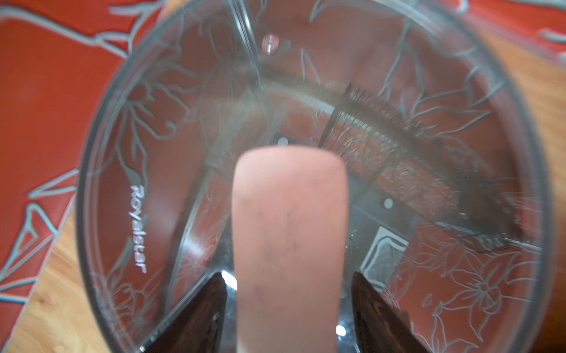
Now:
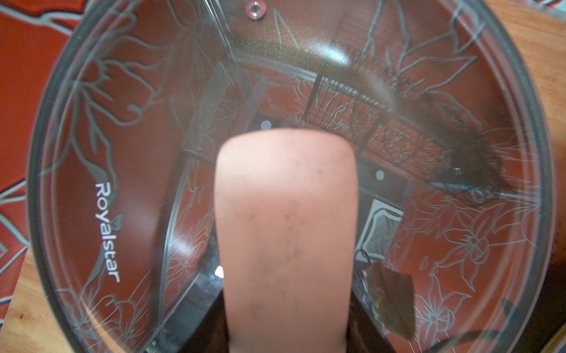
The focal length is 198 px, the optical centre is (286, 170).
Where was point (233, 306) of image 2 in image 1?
moved
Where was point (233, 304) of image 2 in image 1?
moved
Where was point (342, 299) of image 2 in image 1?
moved
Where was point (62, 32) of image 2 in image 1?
[109, 51]
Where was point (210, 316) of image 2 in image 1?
on the gripper
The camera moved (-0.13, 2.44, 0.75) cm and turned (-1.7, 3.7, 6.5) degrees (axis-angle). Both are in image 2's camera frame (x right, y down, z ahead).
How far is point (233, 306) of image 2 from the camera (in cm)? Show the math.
Same point in image 1: it moved, so can't triangulate
Estimated depth ≈ 7.2 cm
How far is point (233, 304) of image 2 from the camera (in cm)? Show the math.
Same point in image 1: it moved, so can't triangulate
Estimated depth ≈ 7.2 cm
